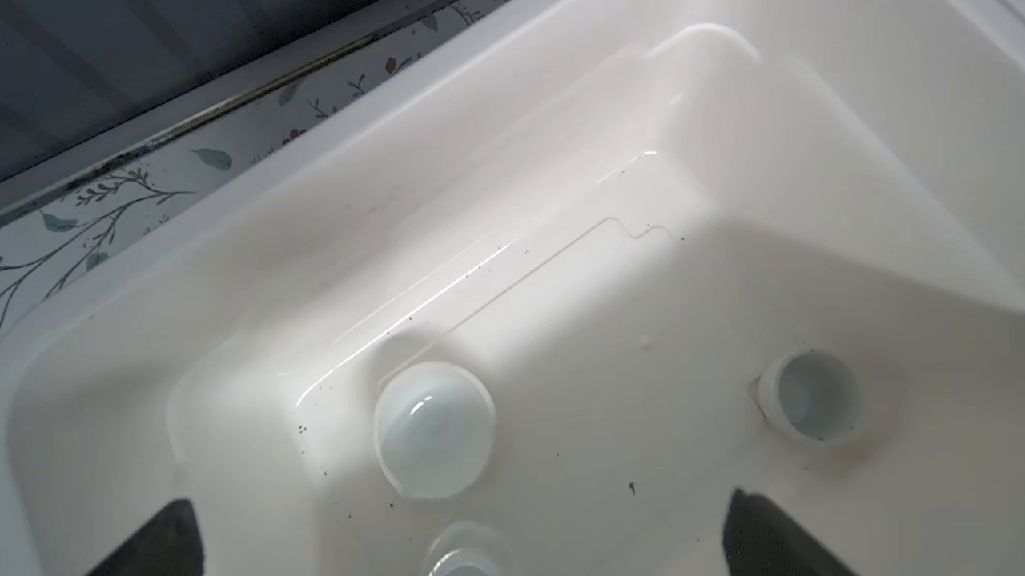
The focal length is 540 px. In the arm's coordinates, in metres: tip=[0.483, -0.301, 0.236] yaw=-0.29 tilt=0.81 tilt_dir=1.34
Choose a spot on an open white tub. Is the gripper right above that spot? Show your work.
Open white tub: at (444, 89)
Where the gripper would land: (485, 459)
Gap right in the image ≈ -0.007 m
Gap up in the image ≈ 0.113 m
Image right, in the arm's axes = (cos(yaw), sin(yaw)) = (cos(-0.29), sin(-0.29)) = (0.958, -0.286)
Image up, in the arm's axes = (-sin(yaw), cos(yaw)) = (0.286, 0.958)
Move = gap right × image right + gap up × image up = -0.007 × (0.958, -0.286) + 0.113 × (0.286, 0.958) = (0.026, 0.110) m
Goal = tip + move = (0.483, -0.301) + (0.026, 0.110) = (0.509, -0.191) m
Distance to move = √(0.026² + 0.110²) = 0.113 m
Lined up (within 0.02 m)? 0.113 ≥ 0.02, so no
